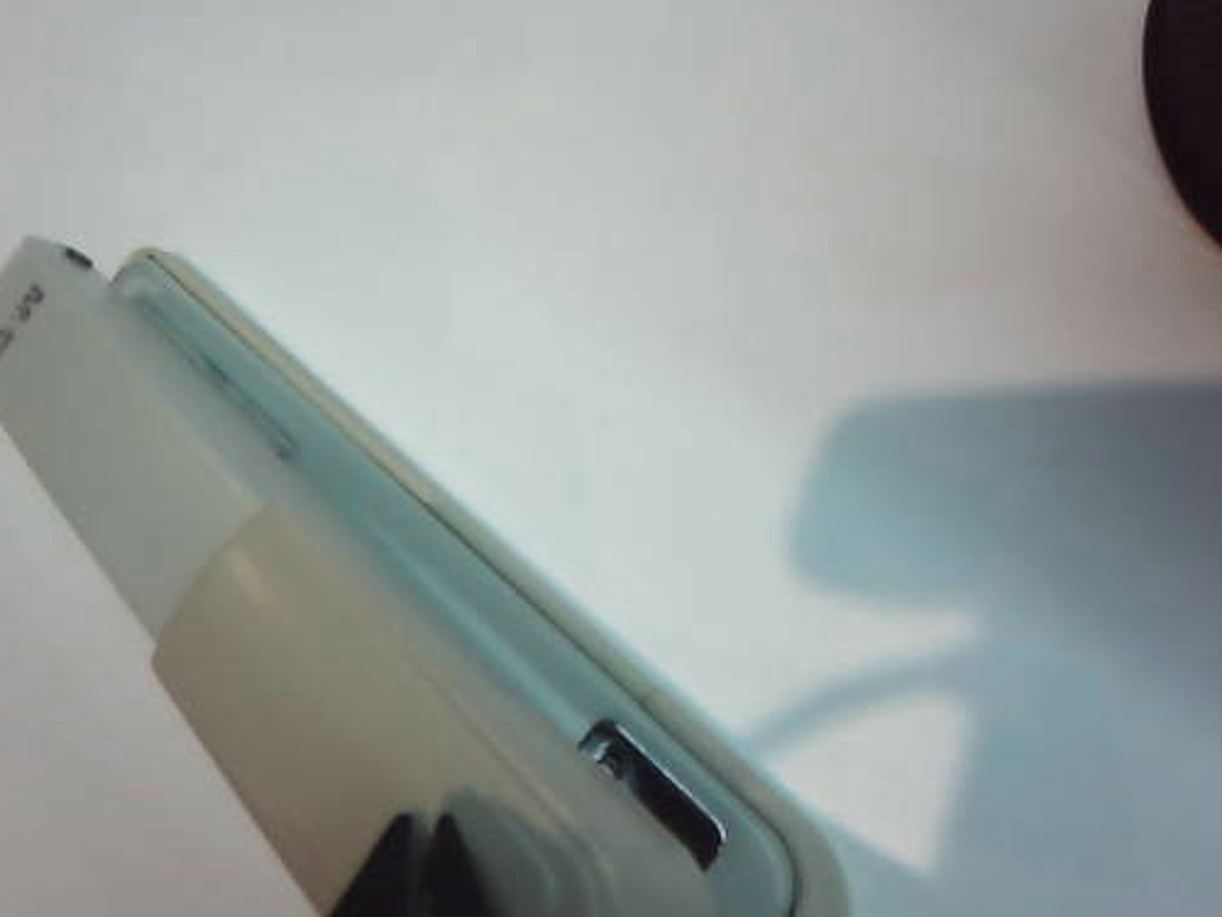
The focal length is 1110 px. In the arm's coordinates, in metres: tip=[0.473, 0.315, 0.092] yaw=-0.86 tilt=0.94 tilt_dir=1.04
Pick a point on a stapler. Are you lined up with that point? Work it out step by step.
Stapler: pixel (299, 632)
Where the gripper would land, going straight down: (489, 831)
Offset right in the picture ≈ -0.025 m
Offset up in the picture ≈ 0.019 m
Picture right, in the arm's axes = (cos(yaw), sin(yaw)) = (cos(-0.86), sin(-0.86)) = (0.652, -0.758)
Picture up, in the arm's axes = (-sin(yaw), cos(yaw)) = (0.758, 0.652)
Move = offset right · picture right + offset up · picture up = -0.025 · (0.652, -0.758) + 0.019 · (0.758, 0.652) = (-0.002, 0.031) m
Target = tip + move = (0.473, 0.315) + (-0.002, 0.031) = (0.471, 0.346) m
Distance to move = √((-0.002)² + 0.031²) = 0.031 m
Lined up (within 0.02 m)? 0.031 ≥ 0.02, so no
